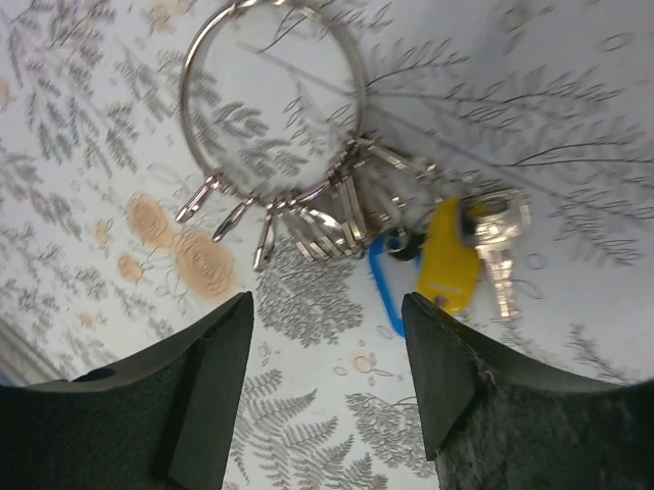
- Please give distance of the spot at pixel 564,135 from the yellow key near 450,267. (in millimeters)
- About 59 millimeters.
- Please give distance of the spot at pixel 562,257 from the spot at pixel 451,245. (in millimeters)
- About 39 millimeters.
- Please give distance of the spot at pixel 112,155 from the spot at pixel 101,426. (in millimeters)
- About 197 millimeters.
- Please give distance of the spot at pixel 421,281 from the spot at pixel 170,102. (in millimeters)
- About 141 millimeters.
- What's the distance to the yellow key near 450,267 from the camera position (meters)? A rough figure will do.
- Looks like 0.15 meters.
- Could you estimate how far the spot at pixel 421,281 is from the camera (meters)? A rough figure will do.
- It's roughly 0.16 meters from the lens.
